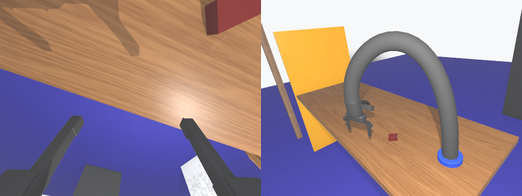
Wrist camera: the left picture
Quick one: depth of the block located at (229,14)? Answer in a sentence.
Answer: The block located at (229,14) sits 9.0 cm from the camera.
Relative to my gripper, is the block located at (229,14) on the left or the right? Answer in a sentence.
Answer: To line up with the block located at (229,14), the gripper must shift right.
